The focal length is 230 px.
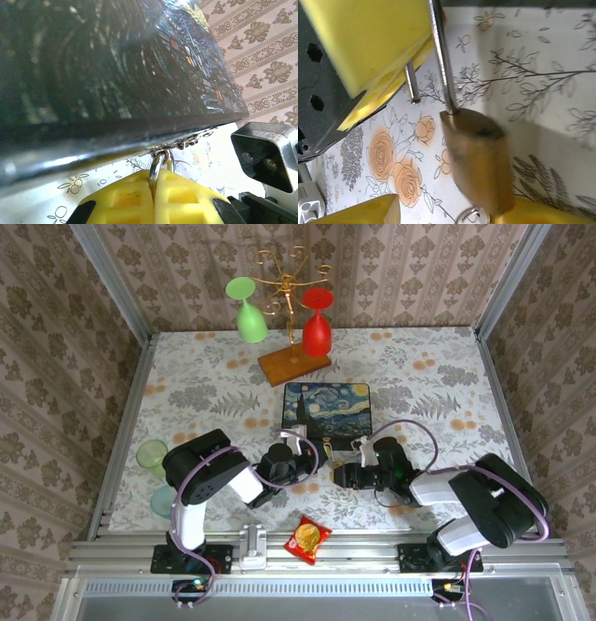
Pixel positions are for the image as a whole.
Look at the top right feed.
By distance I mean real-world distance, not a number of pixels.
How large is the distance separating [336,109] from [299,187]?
0.858 ft

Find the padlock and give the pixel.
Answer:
[478, 157]

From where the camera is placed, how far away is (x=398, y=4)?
0.071 meters

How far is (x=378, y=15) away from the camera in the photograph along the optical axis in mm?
70

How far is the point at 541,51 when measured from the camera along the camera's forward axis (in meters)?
0.095

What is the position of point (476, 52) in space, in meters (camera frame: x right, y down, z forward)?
(0.015, -0.030, 0.121)

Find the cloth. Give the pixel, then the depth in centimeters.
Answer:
[582, 92], 8.2 centimeters

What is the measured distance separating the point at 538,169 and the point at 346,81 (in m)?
0.076

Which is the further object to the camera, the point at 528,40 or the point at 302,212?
the point at 302,212

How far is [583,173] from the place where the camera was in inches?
3.10

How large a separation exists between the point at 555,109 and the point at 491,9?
0.198 feet

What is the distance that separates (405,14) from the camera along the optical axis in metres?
0.072

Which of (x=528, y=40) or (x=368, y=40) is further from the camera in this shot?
(x=528, y=40)

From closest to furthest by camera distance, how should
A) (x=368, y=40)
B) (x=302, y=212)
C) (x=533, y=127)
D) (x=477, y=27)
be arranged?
1. (x=368, y=40)
2. (x=533, y=127)
3. (x=477, y=27)
4. (x=302, y=212)

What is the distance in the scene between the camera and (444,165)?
12.8cm

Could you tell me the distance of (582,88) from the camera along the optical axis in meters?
0.082

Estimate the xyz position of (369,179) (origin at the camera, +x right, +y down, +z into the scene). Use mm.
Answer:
(-64, 56, 189)

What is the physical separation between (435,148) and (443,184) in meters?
0.020

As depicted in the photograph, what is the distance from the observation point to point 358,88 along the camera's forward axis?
7.0 centimetres
